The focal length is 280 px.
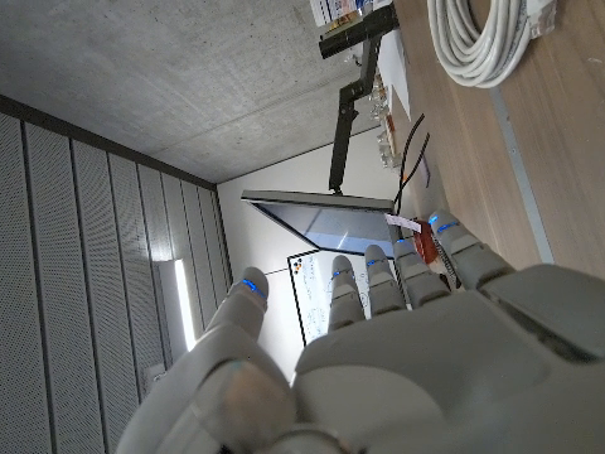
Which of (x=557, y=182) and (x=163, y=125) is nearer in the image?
(x=557, y=182)

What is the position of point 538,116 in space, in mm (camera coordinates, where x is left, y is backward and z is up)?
(-170, -198, 73)

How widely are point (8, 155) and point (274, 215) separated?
4.194ft

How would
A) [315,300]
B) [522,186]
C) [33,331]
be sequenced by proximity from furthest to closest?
[315,300], [33,331], [522,186]

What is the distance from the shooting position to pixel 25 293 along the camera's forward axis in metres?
1.170

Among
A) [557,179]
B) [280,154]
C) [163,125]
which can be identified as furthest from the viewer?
[280,154]

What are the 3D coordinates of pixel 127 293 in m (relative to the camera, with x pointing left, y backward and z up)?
(0.975, -1.587, -0.344)

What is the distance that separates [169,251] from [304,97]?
129.7cm

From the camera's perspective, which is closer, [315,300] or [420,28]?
[420,28]

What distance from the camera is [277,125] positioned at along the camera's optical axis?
6.510 feet

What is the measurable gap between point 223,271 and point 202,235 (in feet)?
1.162

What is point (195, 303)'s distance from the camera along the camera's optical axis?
2.043 metres

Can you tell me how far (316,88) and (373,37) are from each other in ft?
3.678

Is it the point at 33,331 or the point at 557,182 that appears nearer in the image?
the point at 557,182

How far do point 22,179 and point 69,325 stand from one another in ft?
2.038

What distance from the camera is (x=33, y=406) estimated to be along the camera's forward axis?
1.093m

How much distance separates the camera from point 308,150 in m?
2.478

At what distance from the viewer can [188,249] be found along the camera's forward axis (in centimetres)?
212.8

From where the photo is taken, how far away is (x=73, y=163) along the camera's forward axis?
4.953 feet

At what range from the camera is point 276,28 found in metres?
1.248

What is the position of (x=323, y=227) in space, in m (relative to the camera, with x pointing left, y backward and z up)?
(-0.063, -0.834, -0.003)

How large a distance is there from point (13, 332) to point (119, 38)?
1118 millimetres

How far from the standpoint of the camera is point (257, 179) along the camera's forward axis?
101.79 inches
